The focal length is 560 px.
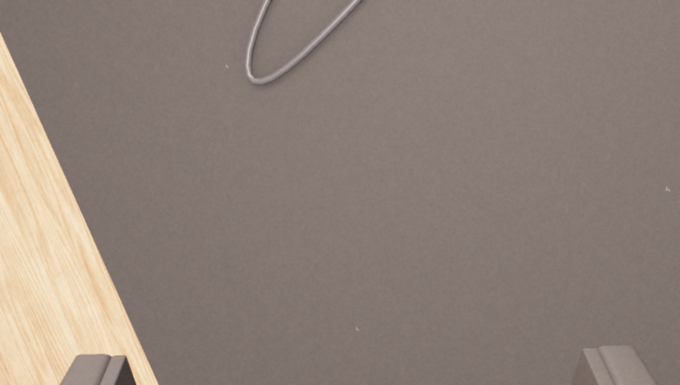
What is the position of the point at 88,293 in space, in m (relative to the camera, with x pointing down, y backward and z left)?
(0.230, -1.283, 0.574)

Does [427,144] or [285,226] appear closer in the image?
[427,144]

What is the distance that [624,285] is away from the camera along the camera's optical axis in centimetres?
28.5

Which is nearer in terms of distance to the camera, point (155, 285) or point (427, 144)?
point (427, 144)

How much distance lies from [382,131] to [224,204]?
0.12 m

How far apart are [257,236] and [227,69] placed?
10.7 centimetres

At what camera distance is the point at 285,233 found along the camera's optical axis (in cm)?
34.9

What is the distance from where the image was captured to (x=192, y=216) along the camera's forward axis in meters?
0.37

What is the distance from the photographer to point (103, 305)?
4.166 ft

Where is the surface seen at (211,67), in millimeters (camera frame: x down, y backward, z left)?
(-80, -360, 83)

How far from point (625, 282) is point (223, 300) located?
0.24 m

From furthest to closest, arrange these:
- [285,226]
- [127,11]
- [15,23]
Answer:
[15,23], [127,11], [285,226]

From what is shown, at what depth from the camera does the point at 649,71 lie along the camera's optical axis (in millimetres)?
275

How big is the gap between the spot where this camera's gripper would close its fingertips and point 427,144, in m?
0.23

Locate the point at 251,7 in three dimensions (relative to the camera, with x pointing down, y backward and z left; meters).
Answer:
(-0.114, -0.348, 0.055)

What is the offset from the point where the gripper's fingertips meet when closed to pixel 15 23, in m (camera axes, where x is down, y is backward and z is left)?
(-0.155, -0.321, 0.242)

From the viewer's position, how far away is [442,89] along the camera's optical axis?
311 millimetres

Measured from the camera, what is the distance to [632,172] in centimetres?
28.1

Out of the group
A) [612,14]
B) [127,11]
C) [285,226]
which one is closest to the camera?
[612,14]

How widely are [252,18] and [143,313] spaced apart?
21.3 cm

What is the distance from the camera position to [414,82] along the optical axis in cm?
31.6

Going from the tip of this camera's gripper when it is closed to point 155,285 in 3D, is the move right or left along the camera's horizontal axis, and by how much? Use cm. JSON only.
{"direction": "left", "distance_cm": 12.9}

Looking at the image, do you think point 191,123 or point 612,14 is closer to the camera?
point 612,14

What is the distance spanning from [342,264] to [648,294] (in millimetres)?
164

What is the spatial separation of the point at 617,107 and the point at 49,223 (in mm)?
1319

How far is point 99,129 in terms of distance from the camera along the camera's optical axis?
0.39m
